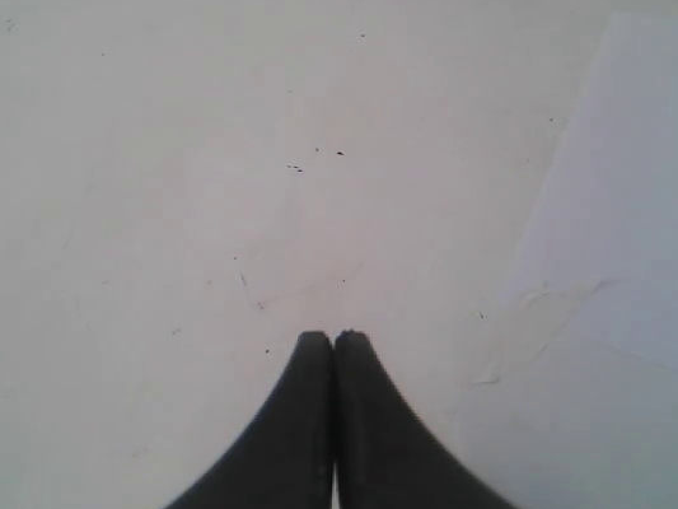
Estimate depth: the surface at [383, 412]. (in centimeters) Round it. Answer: 9 centimeters
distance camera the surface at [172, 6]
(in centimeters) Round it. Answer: 42 centimeters
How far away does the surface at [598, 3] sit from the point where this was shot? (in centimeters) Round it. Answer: 37 centimeters
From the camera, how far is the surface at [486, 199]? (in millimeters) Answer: 291 millimeters
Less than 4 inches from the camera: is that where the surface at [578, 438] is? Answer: nope
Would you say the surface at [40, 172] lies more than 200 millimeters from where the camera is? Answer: yep
